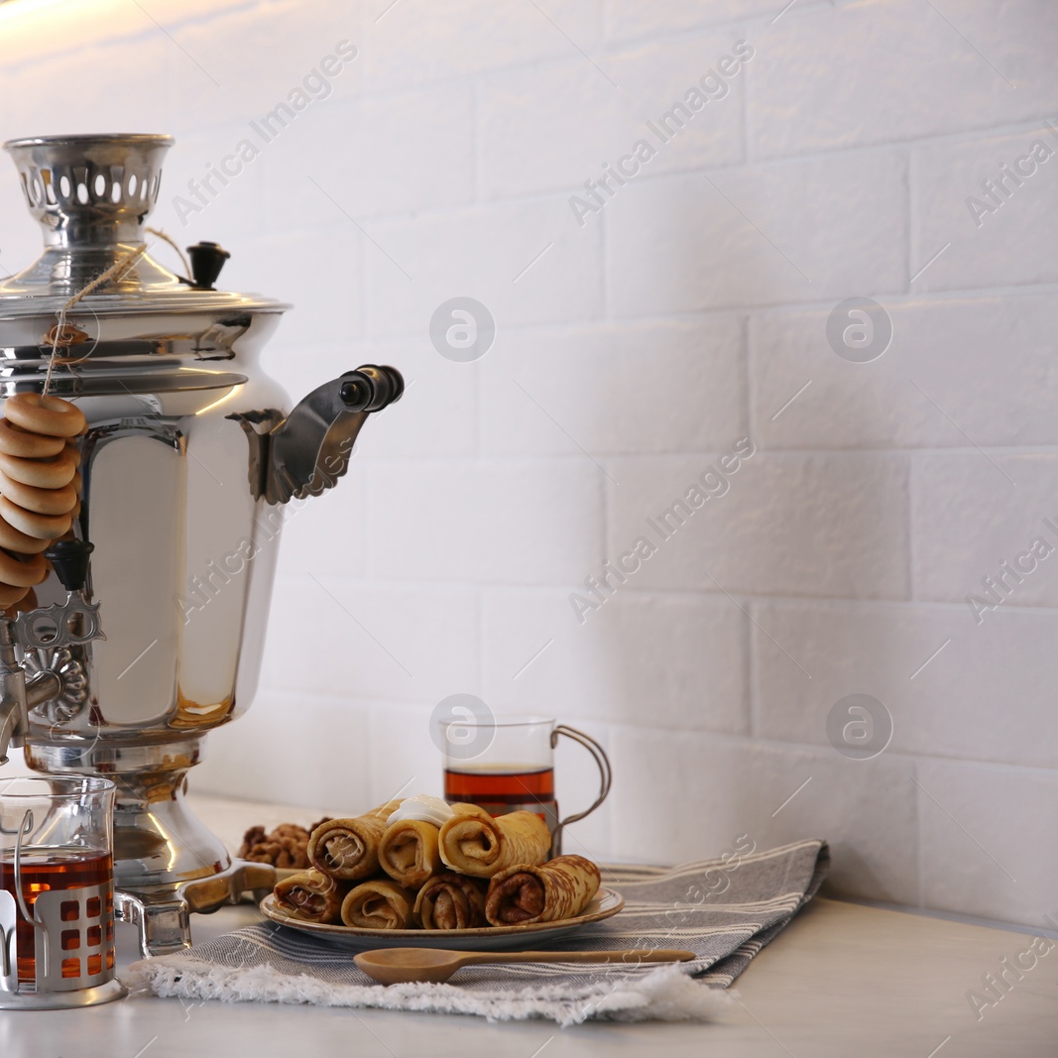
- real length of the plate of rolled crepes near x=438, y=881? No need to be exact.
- Around 0.2 meters
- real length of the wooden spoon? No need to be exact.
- Around 0.2 meters
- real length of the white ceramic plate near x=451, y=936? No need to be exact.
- Around 0.2 meters
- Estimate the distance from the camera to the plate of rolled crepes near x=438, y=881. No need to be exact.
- Around 1.4 meters
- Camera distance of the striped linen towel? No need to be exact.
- Around 1.3 meters
